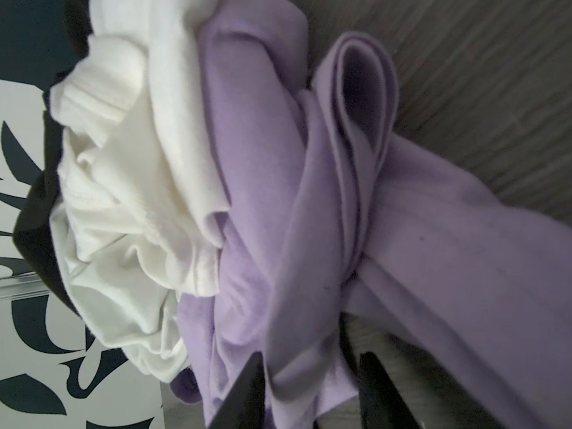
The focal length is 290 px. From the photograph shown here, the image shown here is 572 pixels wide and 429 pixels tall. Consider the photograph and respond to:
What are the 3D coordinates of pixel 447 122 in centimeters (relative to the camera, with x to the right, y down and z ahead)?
(4.6, -2.5, 7.7)

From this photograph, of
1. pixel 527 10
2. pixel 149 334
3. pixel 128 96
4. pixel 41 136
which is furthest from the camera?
pixel 41 136

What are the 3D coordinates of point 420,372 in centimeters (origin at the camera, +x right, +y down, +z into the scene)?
(4.4, 4.8, 9.2)

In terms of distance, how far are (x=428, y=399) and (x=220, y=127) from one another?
10.0 centimetres

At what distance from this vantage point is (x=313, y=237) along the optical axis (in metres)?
0.071

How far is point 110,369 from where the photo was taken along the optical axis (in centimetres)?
63.8

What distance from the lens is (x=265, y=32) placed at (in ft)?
0.293

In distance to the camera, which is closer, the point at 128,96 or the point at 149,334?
the point at 128,96

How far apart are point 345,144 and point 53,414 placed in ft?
2.465

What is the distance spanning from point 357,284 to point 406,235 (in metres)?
0.018

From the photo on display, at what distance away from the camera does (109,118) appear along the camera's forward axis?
0.109 metres

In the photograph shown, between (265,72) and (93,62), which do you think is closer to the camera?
(265,72)

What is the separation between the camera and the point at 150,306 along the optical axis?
182 mm

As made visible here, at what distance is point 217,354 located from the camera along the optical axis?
144 millimetres

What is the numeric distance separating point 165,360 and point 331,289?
16.8 centimetres

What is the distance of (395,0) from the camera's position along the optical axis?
0.089 metres

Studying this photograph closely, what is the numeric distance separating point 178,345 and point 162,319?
1.9 cm

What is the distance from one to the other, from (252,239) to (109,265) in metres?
0.133

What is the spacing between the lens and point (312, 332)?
0.265 ft

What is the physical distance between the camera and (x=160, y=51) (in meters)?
0.086

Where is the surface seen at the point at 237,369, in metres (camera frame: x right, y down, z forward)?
(-0.019, 0.059, 0.126)

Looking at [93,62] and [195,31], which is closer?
[195,31]

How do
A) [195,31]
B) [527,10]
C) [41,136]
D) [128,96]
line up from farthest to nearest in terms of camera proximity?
1. [41,136]
2. [128,96]
3. [195,31]
4. [527,10]
